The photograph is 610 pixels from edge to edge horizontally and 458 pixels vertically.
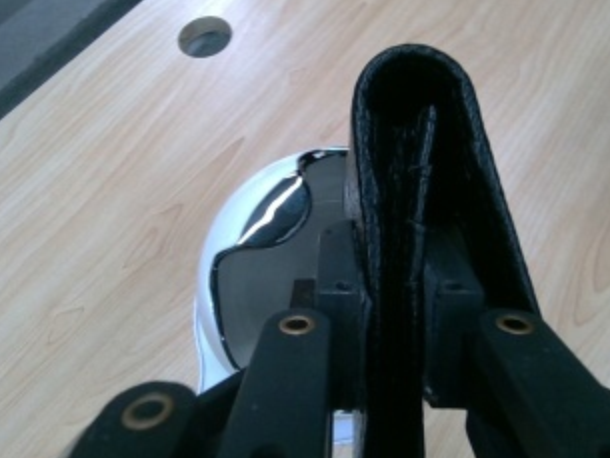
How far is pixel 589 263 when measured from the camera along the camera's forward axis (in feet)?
0.915

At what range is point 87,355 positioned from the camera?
29.7 centimetres

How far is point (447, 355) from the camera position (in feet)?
0.251

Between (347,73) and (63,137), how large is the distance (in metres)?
0.240

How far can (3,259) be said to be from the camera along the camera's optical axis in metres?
0.333

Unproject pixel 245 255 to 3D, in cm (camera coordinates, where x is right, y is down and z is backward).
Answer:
(-2.5, 1.1, -19.0)

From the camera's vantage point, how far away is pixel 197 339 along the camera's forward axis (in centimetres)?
28.0

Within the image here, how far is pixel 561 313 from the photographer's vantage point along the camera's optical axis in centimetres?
26.9

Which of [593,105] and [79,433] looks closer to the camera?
[79,433]

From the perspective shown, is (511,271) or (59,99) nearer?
(511,271)

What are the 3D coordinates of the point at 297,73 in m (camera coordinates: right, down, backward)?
(-0.006, -0.132, -0.369)

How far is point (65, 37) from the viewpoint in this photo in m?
1.222

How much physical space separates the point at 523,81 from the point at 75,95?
14.86 inches

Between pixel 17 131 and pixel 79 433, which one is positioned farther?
pixel 17 131

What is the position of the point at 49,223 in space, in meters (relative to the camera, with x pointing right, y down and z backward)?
(-0.192, -0.004, -0.340)

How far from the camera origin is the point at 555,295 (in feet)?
0.898

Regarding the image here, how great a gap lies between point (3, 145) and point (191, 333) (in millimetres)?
235

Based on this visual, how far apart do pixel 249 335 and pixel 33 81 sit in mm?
1315

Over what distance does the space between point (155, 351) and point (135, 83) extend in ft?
0.756

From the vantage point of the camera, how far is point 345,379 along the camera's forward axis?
79 mm

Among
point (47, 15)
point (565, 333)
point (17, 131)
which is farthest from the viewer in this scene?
point (47, 15)

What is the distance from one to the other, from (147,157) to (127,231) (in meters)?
0.063

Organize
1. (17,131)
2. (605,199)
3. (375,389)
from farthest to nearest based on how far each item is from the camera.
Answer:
(17,131) → (605,199) → (375,389)
